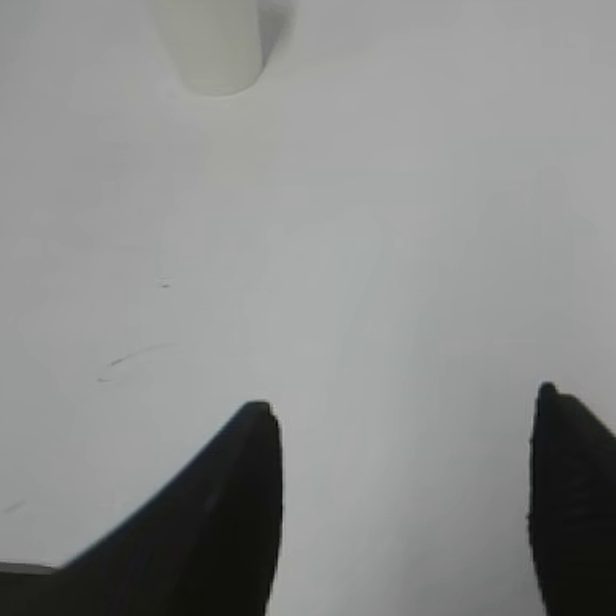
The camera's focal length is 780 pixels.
camera-to-paper cup near (x=225, y=42) distance - 44.9cm
side offset from the jaws to the paper cup near (x=225, y=42) - left by 9.5cm
vertical aim offset for the paper cup near (x=225, y=42), gripper frame - up by 1.4cm
